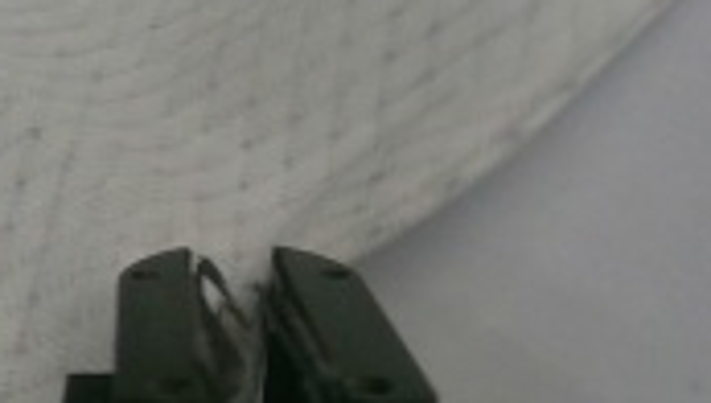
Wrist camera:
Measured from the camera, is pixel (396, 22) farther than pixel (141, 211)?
yes
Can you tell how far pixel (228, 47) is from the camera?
roughly 13.3 cm
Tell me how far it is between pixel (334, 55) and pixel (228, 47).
roughly 1.6 cm
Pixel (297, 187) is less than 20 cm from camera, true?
yes
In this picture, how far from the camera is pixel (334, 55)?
roughly 13.2 cm
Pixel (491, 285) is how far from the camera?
roughly 13.7 cm
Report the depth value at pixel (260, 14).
roughly 13.8 cm
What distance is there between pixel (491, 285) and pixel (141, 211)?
roughly 5.4 cm
